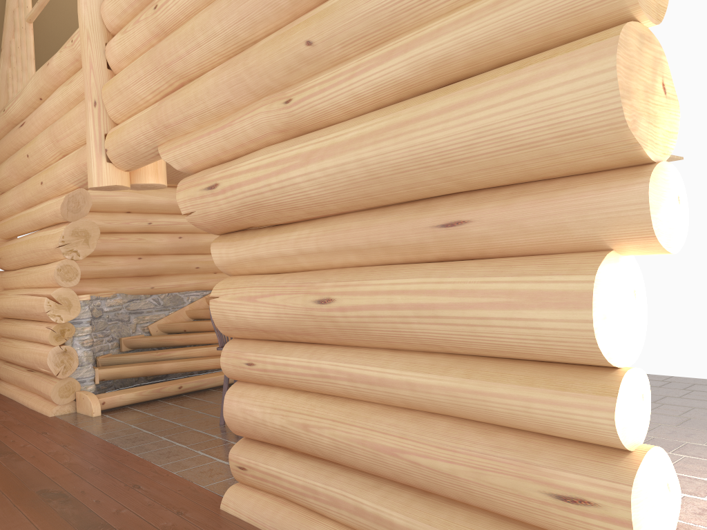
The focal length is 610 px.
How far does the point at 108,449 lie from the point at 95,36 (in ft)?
13.4

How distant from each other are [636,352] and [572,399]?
34cm

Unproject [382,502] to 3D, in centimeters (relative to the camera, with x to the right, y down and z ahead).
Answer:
(15, 124, 320)

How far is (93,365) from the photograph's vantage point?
29.0 ft

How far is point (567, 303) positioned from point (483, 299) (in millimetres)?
391

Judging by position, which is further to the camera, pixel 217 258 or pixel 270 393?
pixel 217 258

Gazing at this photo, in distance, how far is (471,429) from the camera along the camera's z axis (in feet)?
9.16

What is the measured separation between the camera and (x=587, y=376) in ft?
7.79

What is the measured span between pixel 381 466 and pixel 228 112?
8.74 feet

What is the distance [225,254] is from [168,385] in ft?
15.1

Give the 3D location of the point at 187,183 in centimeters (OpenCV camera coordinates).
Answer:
(-126, -62, 464)

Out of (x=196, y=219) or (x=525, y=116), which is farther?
(x=196, y=219)

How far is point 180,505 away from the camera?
4406mm

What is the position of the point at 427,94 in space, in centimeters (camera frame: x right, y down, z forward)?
(35, -81, 291)

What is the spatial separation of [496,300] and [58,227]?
6828 mm

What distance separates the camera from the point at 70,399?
787 cm

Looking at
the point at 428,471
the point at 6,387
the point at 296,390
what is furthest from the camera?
the point at 6,387

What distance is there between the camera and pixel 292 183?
11.7 feet

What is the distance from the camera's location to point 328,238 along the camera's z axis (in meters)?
3.56

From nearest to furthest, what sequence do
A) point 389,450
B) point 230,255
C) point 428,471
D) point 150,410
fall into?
point 428,471, point 389,450, point 230,255, point 150,410

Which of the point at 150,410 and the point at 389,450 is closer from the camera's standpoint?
the point at 389,450

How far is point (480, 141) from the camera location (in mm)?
2569

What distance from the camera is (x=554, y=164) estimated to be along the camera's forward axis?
245cm
